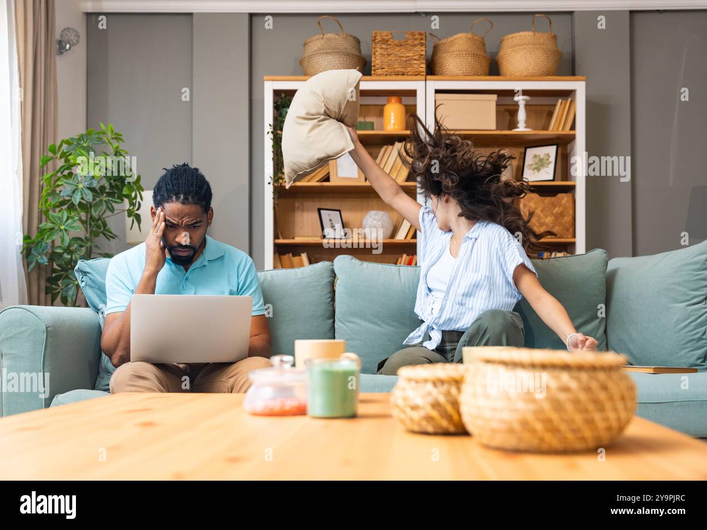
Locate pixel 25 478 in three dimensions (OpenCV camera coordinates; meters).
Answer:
(-0.28, 0.19, 0.55)

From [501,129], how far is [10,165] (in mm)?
3018

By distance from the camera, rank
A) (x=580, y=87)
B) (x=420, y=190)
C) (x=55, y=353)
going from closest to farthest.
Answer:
(x=55, y=353) < (x=420, y=190) < (x=580, y=87)

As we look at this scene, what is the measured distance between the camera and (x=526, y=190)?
7.56 feet

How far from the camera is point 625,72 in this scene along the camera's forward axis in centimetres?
429

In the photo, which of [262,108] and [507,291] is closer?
[507,291]

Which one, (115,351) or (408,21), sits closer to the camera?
(115,351)

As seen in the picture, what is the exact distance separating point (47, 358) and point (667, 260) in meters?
2.05

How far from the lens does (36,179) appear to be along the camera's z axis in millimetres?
3435

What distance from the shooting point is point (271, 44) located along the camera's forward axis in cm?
437

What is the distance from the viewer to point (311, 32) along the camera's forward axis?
14.3 ft

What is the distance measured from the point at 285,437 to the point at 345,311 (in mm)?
1595

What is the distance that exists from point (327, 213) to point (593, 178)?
1806mm

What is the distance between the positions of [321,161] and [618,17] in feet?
10.3

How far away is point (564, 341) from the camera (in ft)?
6.19

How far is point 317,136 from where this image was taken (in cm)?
213

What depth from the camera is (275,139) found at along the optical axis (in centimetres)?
400

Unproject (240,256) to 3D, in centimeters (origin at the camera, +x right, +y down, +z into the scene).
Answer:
(-39, -3, 220)

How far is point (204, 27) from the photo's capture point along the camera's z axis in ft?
14.1

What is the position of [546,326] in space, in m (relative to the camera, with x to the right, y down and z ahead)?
(0.68, 0.22, 2.24)

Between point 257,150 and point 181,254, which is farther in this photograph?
point 257,150

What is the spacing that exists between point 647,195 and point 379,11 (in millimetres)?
2227

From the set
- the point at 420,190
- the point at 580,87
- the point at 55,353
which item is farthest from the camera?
the point at 580,87
